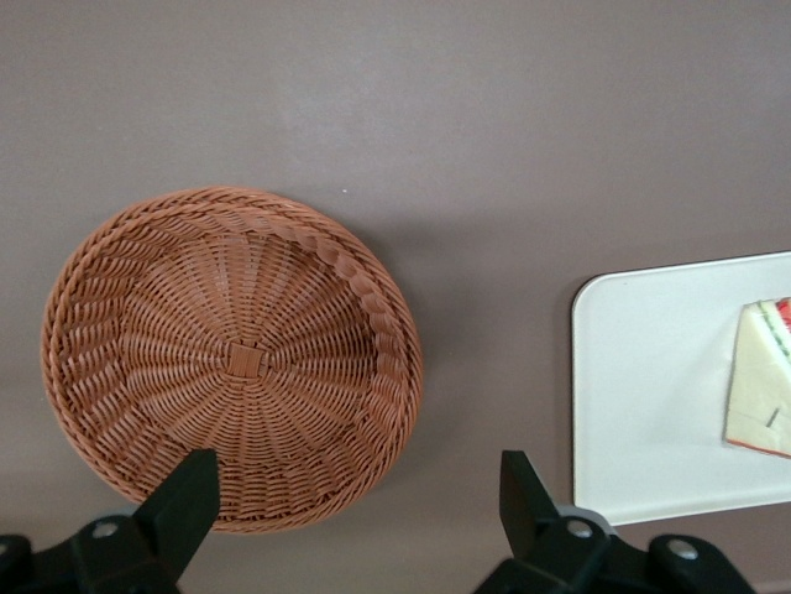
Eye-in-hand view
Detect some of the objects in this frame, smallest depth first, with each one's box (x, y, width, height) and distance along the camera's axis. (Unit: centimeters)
brown wicker basket: [42, 187, 381, 345]; 40.5 cm
white tray: [572, 252, 219, 273]; 44.8 cm

